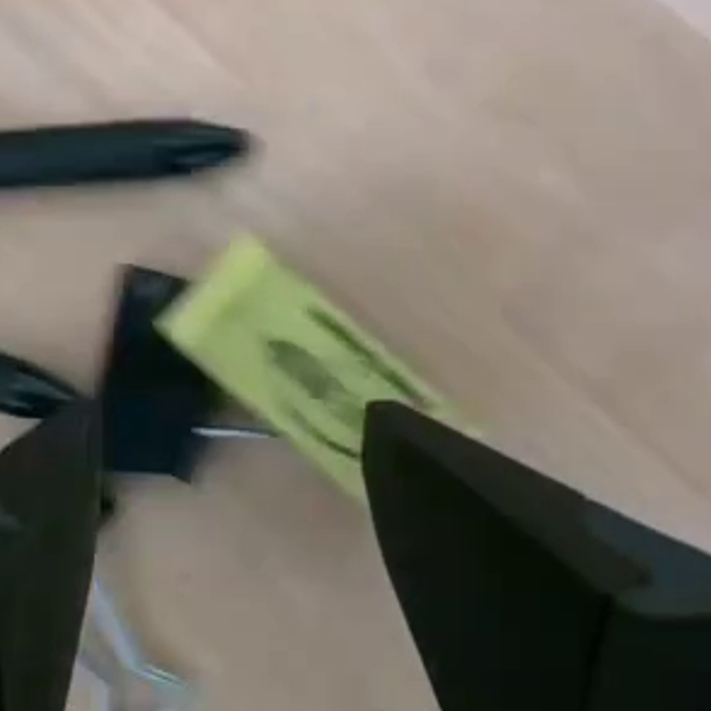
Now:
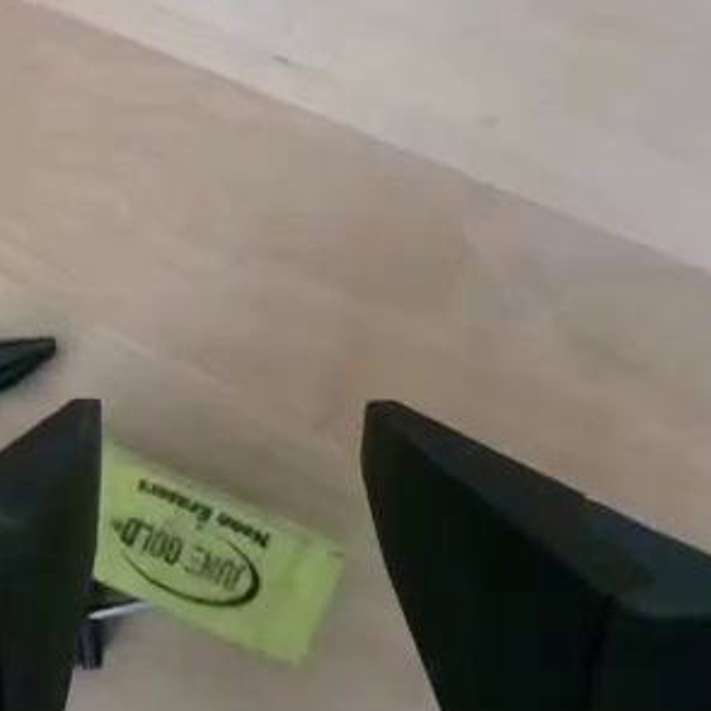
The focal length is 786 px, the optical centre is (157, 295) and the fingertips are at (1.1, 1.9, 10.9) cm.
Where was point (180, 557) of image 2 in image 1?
[324, 393]
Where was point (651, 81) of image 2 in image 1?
out of view
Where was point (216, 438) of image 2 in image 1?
[389, 285]
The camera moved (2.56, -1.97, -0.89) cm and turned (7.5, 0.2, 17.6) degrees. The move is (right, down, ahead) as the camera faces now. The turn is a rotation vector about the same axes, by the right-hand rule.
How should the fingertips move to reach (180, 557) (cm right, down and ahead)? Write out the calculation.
Match in image 1: (324, 393)
Lens distortion: small
With the camera's turn undone = (324, 393) rotated by (-7.5, -0.2, -17.6) degrees = (363, 442)
Disparity in x = 363 - 180 = 183 px
Pixels from centre = 363 - 157 = 206 px
Depth = (focal length * move right - pixels from centre * move ahead) / disparity = (786 * 2.56 - 206 * (-0.89)) / 183 = (2012.16 - (-183.34)) / 183 = 2195.5 / 183 = 12.0 cm
Right of the camera = (x - centre x) * depth / focal length = (180 - 157) * 12.0 / 786 = 0.4 cm
Down from the camera = (y - centre y) * depth / focal length = (557 - 295) * 12.0 / 786 = 4.0 cm
Offset = (right, down, depth) - fingertips = (0.4, 4.0, 12.0) - (1.1, 1.9, 10.9) = (-0.7, 2.1, 1.1) cm
Between the fingers? no
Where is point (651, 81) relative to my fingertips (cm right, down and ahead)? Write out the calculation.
Match in image 1: out of view, so can't triangulate
Depth by eye ~ 11.4 cm
Right of the camera = (x - centre x) * depth / focal length = (651 - 157) * 11.4 / 786 = 7.2 cm
Down from the camera = (y - centre y) * depth / focal length = (81 - 295) * 11.4 / 786 = -3.1 cm
Offset = (right, down, depth) - fingertips = (7.2, -3.1, 11.4) - (1.1, 1.9, 10.9) = (6.1, -5.0, 0.5) cm
Between the fingers? no
